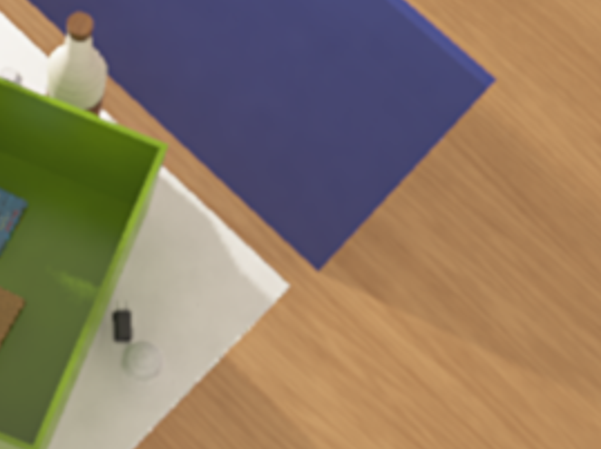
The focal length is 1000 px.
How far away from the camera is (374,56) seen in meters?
1.528

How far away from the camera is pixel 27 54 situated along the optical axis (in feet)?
4.717

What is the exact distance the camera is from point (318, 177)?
75.00 inches

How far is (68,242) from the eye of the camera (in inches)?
53.39

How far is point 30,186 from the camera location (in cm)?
136.9

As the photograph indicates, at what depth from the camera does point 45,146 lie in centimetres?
130.8

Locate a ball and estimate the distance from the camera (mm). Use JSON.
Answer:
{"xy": [141, 362], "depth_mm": 1274}

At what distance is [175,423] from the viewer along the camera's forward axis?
201.8 centimetres
